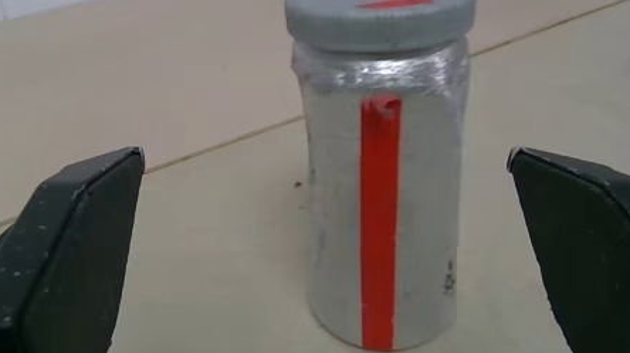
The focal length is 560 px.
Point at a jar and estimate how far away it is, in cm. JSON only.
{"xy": [380, 44], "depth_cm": 13.7}
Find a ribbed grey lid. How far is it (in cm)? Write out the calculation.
Location: (383, 9)
Edge pixels: (285, 10), (474, 10)
Apparent size = 474 - 285 = 189 px
True size ≈ 4.8 cm
Depth = focal length · true size / apparent size = 560 · 4.8 / 189 = 14.2 cm
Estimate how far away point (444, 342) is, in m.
0.18
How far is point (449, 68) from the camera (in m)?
0.14
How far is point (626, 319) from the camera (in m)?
0.07
